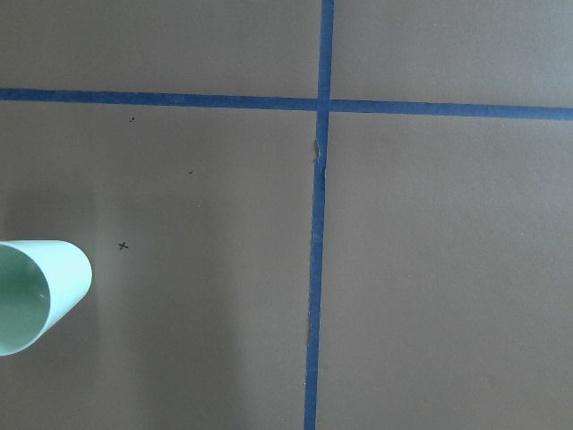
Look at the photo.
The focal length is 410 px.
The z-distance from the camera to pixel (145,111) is 34.3 cm.
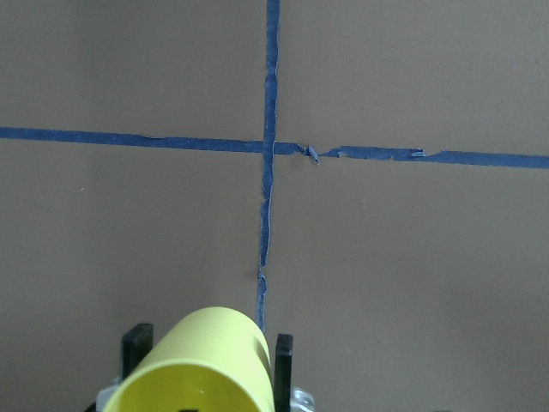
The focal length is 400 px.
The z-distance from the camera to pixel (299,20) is 31.1 cm.
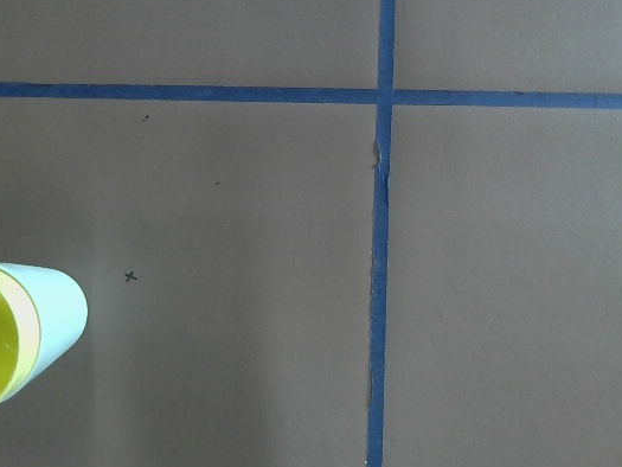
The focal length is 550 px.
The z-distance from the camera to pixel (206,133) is 36.1 cm.
